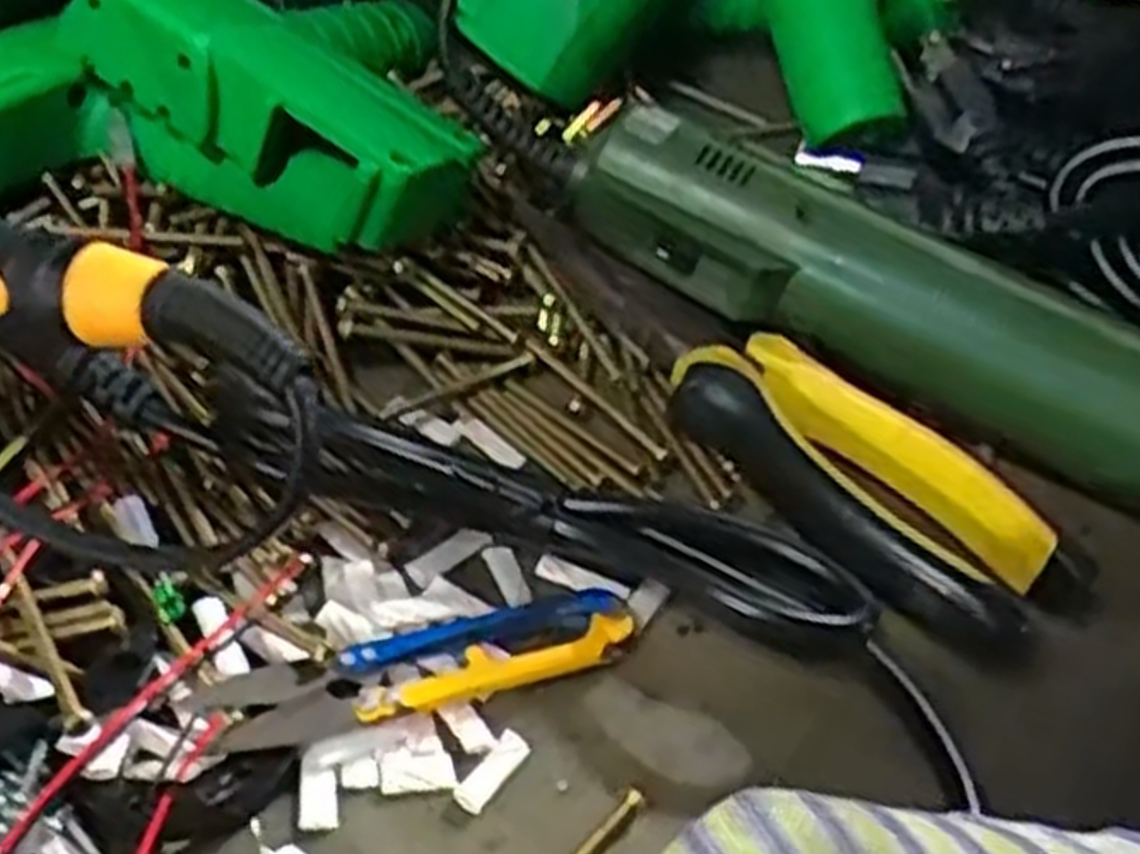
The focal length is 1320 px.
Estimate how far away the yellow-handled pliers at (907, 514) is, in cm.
32.5
